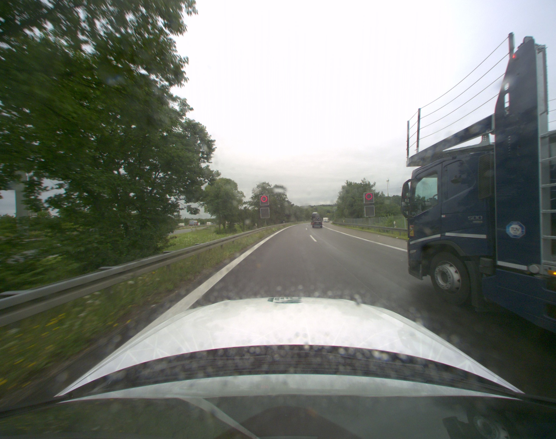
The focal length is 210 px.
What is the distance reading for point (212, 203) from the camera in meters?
33.3

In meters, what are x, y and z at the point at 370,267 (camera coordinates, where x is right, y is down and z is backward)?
(2.81, 1.55, -6.63)

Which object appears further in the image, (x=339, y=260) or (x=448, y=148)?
(x=339, y=260)

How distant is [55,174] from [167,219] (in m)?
3.98

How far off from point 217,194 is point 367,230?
23.8 metres

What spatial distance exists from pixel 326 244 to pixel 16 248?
1215 cm

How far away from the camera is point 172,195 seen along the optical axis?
42.5 ft

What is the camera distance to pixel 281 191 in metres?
65.8

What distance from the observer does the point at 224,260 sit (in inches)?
312

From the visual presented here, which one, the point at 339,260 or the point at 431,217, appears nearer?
the point at 431,217

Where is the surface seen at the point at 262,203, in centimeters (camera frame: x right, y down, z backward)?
(-310, -243, -3364)

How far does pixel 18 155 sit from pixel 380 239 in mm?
17943

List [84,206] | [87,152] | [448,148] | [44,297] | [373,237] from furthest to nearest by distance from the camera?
[373,237], [84,206], [87,152], [448,148], [44,297]

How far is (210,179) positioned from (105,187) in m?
4.25

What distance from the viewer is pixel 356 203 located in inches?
1950

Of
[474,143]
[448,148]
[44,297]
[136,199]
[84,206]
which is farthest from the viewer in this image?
[136,199]

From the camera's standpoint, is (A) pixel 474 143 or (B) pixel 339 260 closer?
(A) pixel 474 143

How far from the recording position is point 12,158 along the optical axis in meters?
4.29

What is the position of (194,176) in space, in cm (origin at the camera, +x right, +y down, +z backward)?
(-418, -195, -994)

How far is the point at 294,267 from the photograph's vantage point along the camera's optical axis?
6.66 metres

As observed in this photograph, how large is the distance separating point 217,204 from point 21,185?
26.4 m

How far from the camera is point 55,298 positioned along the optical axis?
2.77 meters

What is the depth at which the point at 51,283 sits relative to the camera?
3.07 meters
